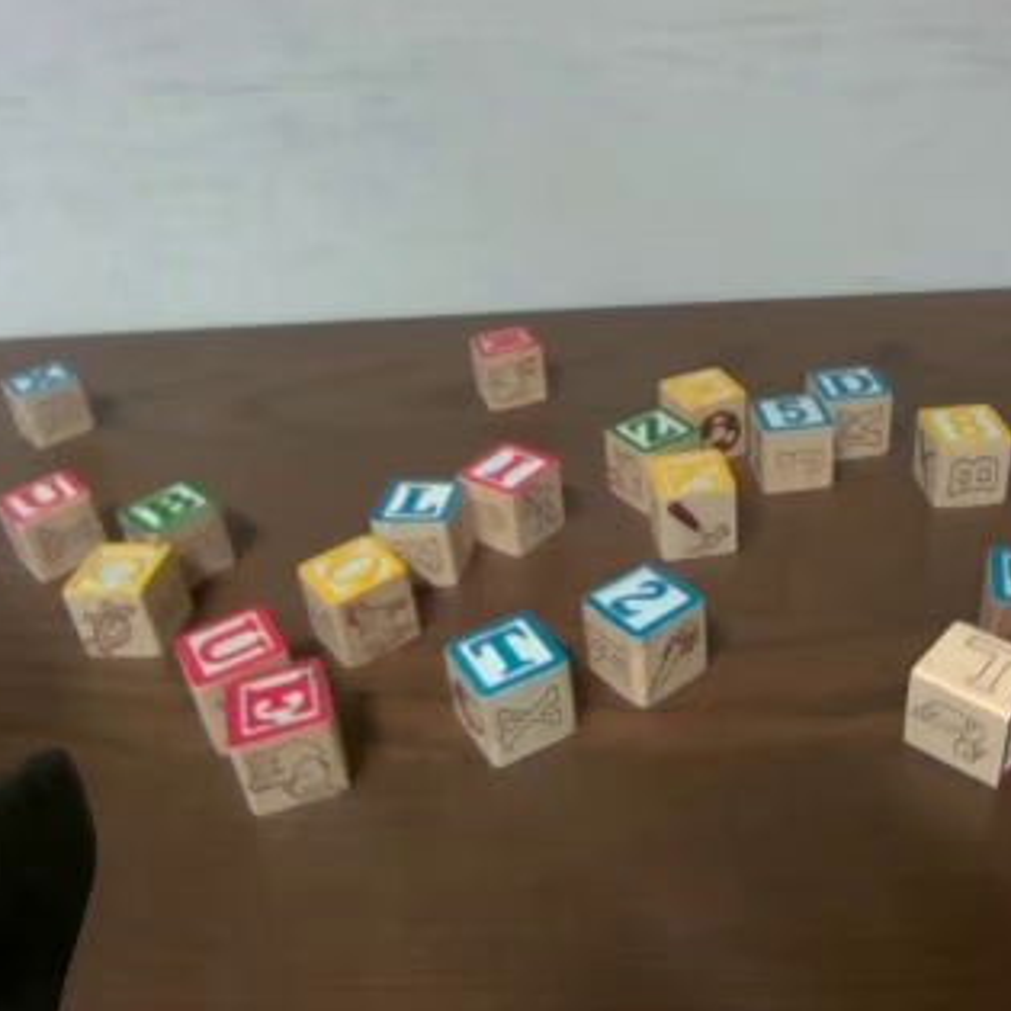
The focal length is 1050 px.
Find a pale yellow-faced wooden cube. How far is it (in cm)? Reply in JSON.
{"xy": [126, 592], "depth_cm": 36.4}
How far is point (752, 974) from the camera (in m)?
0.259
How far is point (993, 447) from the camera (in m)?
0.409
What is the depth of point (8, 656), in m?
0.385
